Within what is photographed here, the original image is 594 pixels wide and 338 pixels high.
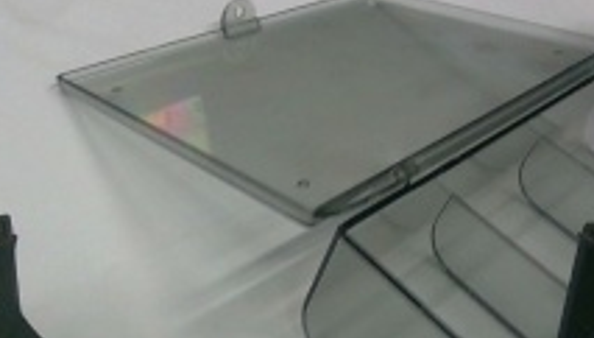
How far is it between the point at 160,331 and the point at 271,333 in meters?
0.031

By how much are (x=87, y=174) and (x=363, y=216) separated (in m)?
0.096

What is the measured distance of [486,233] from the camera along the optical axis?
0.717ft

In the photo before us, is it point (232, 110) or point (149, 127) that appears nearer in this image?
point (149, 127)

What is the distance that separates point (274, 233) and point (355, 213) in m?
0.055

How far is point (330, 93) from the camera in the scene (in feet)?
0.850

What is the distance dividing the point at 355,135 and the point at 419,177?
8.3cm

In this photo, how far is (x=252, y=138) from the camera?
0.225 m

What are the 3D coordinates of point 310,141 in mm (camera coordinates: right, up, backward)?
(5, 10, -233)

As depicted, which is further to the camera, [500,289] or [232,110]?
[232,110]

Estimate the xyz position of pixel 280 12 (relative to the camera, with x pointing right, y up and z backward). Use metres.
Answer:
(-0.009, 0.074, -0.297)

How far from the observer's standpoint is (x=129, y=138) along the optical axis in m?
0.207

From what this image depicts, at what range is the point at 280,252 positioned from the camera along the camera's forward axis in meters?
0.188

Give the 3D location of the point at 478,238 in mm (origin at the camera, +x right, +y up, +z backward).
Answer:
(62, -25, -215)

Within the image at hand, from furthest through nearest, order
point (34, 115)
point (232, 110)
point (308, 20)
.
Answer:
point (308, 20) > point (232, 110) > point (34, 115)

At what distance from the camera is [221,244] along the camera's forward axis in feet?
0.604

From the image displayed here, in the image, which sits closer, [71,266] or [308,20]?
[71,266]

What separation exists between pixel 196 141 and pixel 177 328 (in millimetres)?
77

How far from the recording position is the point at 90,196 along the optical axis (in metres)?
0.184

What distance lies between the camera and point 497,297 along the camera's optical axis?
0.647 feet

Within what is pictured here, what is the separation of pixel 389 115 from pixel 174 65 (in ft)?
0.295

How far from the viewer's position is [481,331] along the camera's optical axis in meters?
0.185

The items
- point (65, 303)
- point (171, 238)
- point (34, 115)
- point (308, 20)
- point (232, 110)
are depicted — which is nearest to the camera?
point (65, 303)
